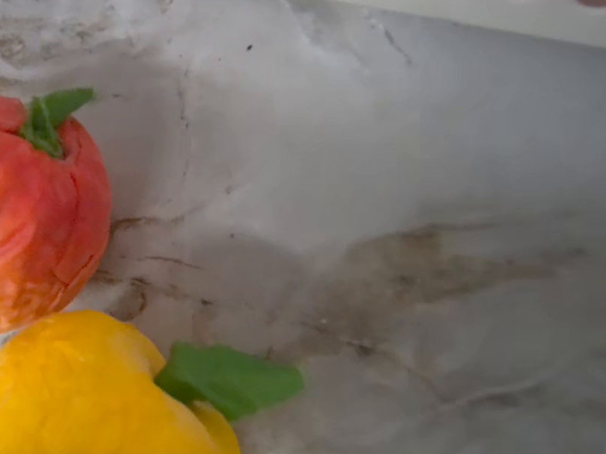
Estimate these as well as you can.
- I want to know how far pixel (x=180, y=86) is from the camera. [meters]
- Approx. 0.165 m
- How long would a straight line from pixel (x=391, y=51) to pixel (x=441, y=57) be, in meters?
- Approx. 0.013 m
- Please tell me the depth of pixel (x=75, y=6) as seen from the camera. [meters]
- Approx. 0.171 m
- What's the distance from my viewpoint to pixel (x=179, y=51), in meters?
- Approx. 0.167 m
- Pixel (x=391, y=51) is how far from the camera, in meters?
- Approx. 0.165 m
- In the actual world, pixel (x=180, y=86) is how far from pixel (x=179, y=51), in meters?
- Approx. 0.011 m
